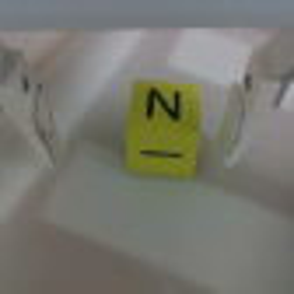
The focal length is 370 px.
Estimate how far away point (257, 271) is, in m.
0.16
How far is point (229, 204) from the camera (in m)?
0.18
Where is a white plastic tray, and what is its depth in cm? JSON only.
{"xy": [71, 218], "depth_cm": 16.9}
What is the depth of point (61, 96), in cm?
21.1
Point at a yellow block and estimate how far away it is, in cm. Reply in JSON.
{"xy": [166, 127], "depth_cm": 16.2}
